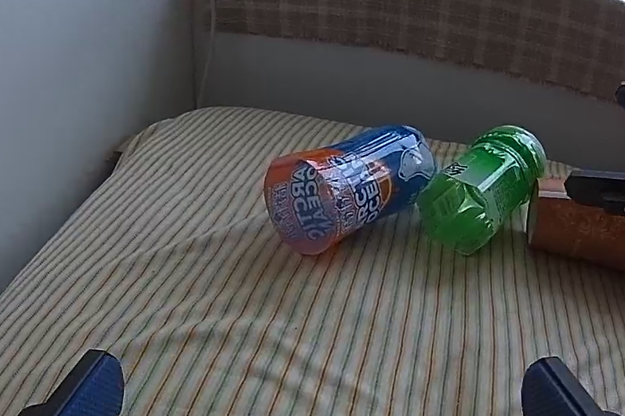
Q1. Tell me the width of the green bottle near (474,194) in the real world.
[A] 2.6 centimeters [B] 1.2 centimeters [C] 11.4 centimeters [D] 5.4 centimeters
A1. D

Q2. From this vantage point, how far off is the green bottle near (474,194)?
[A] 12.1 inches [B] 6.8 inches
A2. A

